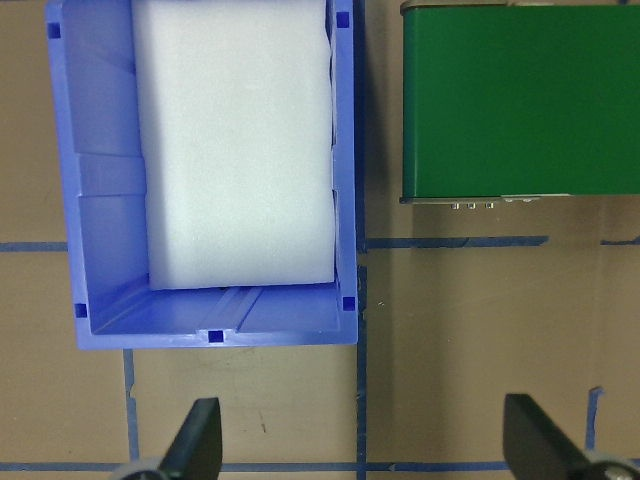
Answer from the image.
Is the surface at (553, 151) less than 20 inches from the camera?
yep
I want to know how far the surface at (95, 274) is from the camera.
about 13.6 inches
Distance of the surface at (342, 84) from the lens?
about 12.3 inches
distance camera the surface at (362, 323)
about 18.6 inches
Verify: the surface at (57, 93) has smaller depth from the camera than the surface at (155, 412).
yep
